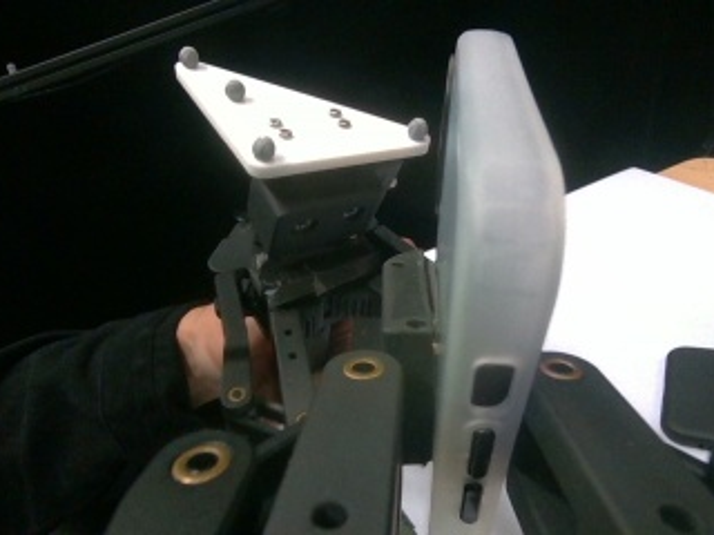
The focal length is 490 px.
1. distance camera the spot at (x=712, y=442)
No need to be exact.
26 centimeters.
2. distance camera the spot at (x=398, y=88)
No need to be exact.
107 centimeters.
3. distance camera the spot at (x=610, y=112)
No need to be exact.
127 centimeters.
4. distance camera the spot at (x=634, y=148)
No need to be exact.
134 centimeters.
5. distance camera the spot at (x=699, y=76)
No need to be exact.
125 centimeters.
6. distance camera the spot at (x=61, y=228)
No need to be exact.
102 centimeters.
